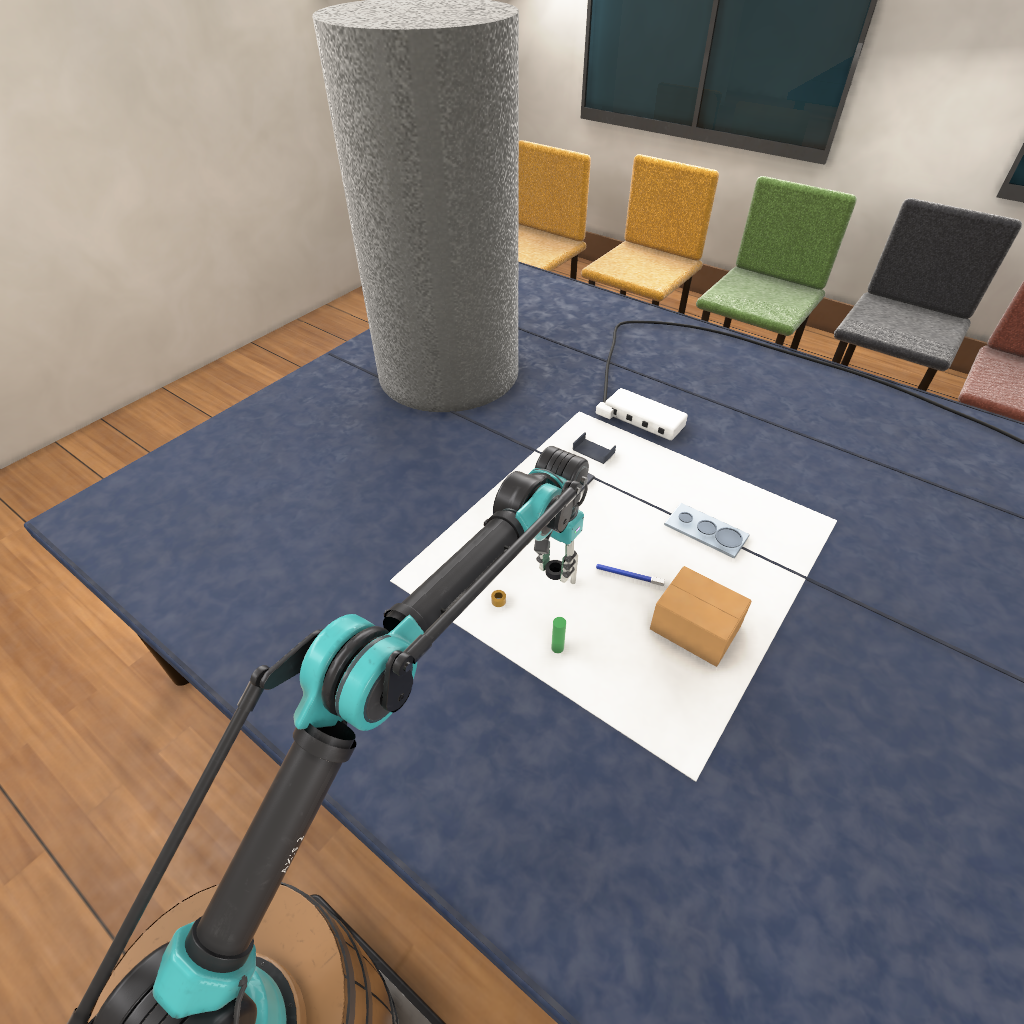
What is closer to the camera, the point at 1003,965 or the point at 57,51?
the point at 1003,965

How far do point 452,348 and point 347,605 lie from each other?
75.2cm

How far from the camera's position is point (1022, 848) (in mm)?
1022

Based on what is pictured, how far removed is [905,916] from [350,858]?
4.299ft

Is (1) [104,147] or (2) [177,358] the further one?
(2) [177,358]

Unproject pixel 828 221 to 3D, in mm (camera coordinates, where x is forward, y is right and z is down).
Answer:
(2767, 1383, -1269)

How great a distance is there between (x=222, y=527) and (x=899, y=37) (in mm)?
3402

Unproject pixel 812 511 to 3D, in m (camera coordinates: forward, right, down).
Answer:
(1.555, 0.738, -0.001)

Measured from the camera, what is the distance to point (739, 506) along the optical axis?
1568 millimetres

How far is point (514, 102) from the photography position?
143.1cm

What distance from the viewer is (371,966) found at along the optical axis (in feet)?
3.75

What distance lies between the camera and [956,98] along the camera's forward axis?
2753 millimetres

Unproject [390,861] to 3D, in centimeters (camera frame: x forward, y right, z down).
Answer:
(101.6, -19.5, 56.1)

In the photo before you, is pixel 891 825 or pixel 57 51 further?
pixel 57 51

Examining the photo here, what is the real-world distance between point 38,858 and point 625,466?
1.90 meters

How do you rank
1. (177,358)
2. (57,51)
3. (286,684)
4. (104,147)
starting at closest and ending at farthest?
(286,684) < (57,51) < (104,147) < (177,358)

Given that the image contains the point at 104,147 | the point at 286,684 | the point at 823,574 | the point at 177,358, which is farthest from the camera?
the point at 177,358

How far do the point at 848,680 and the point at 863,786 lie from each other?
209 millimetres

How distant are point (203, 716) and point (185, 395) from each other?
1867 millimetres

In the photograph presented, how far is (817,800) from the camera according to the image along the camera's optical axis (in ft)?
3.53

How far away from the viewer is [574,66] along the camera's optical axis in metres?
3.65

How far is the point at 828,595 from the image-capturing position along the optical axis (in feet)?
4.52

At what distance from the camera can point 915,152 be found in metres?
2.94
